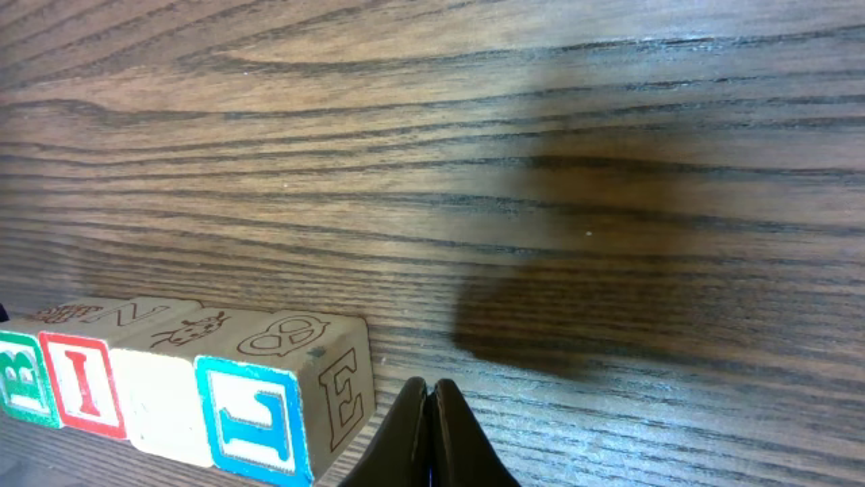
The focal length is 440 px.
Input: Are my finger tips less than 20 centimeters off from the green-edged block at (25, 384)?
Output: Yes
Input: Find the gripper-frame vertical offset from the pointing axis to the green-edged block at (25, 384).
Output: 2.2 centimeters down
